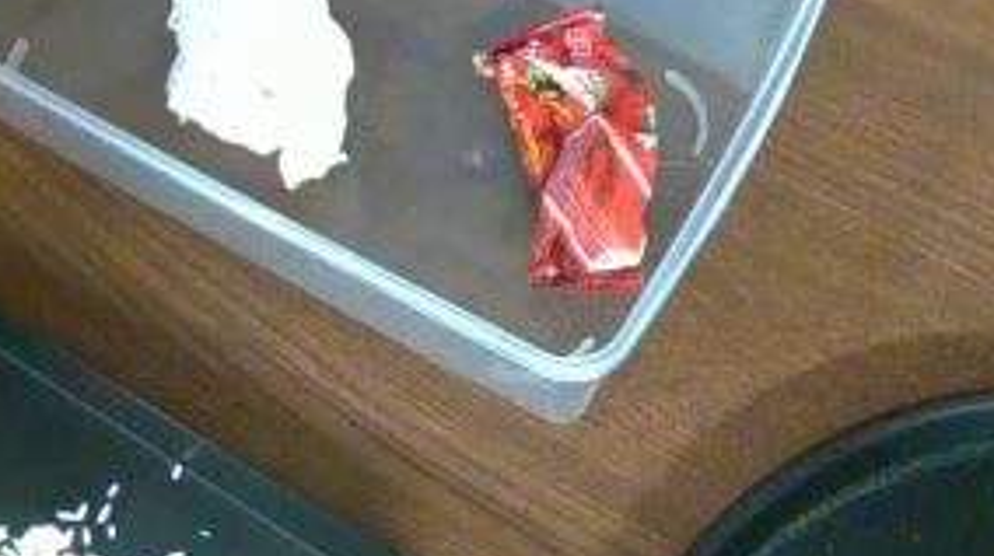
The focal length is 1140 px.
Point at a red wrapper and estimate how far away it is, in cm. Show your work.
Position in the image: (572, 85)
Edge pixels: (526, 170), (655, 137)
Apparent size = √((655 - 526)² + (170 - 137)²) = 133 px
Physical size ≈ 5.2 cm
Distance from the camera = focal length × physical size / apparent size = 1140 × 5.2 / 133 = 44.6 cm
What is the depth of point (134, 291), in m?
0.43
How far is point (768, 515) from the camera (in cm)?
37.9
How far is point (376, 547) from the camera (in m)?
0.37
